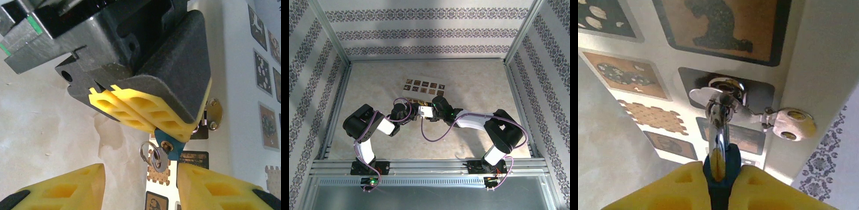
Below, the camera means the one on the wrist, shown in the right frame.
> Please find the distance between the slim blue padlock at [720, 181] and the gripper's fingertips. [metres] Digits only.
0.014
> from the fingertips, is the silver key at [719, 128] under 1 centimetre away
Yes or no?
No.
